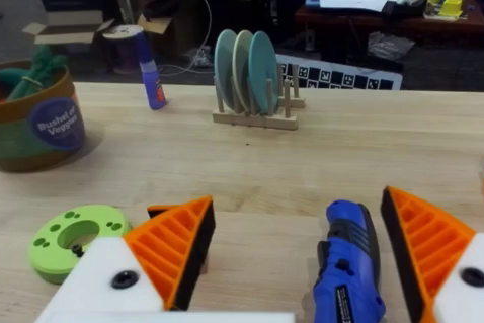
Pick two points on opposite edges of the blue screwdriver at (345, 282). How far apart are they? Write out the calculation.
Actual size: about 5.2 cm
Edge pixels: (317, 281), (380, 285)
Size in pixels = sqrt((380 - 317)^2 + (285 - 281)^2) = 63 px
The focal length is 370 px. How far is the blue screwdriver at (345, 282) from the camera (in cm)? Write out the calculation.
Depth = focal length * actual size / size in pixels = 370 * 5.2 / 63 = 30.5 cm
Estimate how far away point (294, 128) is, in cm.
53.7
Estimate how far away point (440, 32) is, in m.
1.345
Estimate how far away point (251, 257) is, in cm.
36.0
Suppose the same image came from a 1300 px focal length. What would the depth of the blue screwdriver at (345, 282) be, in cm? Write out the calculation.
Depth = focal length * actual size / size in pixels = 1300 * 5.2 / 63 = 107.3 cm
